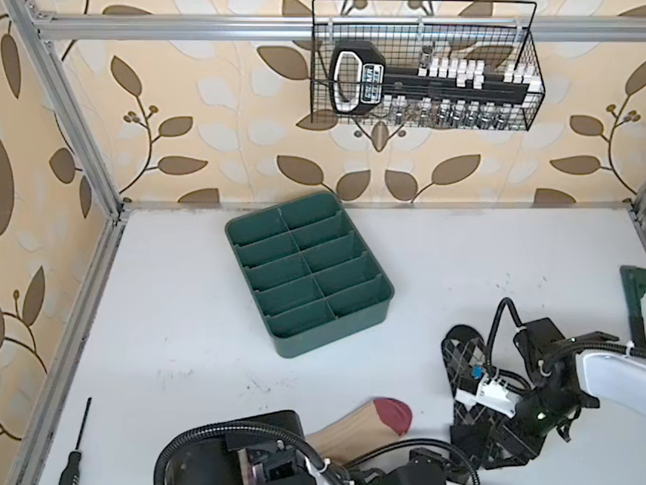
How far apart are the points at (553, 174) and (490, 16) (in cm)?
39.9
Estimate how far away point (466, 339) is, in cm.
98.9
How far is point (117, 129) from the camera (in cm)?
111.1
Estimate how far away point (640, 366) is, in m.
0.603
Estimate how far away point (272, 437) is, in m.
0.493
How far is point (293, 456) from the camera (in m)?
0.536
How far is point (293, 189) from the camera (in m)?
1.198
